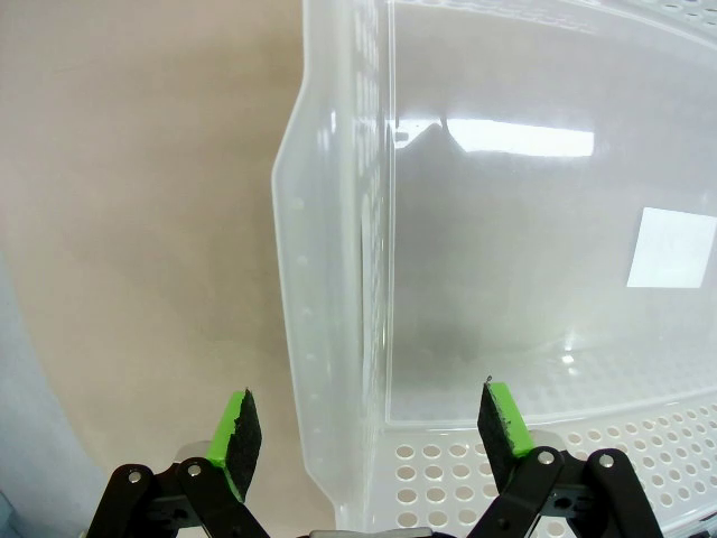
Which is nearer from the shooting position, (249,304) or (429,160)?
(429,160)

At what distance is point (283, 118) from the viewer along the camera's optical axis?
0.131 metres

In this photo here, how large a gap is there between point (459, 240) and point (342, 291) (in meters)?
0.080

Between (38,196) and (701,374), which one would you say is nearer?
(38,196)

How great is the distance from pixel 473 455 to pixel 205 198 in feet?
0.520

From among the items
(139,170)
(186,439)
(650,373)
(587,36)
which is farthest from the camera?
(186,439)

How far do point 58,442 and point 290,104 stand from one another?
27.9 centimetres

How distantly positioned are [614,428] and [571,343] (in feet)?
0.209

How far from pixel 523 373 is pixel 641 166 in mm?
103

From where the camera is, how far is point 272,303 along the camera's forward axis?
161mm

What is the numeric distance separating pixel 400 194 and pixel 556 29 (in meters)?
0.084

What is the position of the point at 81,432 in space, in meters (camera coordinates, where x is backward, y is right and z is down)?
(-0.209, -0.182, 0.103)

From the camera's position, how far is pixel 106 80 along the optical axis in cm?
12.4

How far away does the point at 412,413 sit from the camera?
0.180 metres

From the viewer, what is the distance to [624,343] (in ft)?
0.529

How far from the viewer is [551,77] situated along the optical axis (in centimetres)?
11.9

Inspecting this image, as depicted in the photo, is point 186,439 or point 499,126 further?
point 186,439

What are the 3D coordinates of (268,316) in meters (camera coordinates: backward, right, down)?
(-0.163, -0.037, 0.017)

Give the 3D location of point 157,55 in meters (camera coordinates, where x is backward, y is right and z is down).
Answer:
(-0.121, -0.074, -0.081)

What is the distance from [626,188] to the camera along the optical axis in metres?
0.133

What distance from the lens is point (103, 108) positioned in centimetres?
12.9

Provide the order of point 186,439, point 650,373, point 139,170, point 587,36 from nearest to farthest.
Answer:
point 587,36 < point 139,170 < point 650,373 < point 186,439

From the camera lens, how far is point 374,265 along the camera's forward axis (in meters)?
0.144
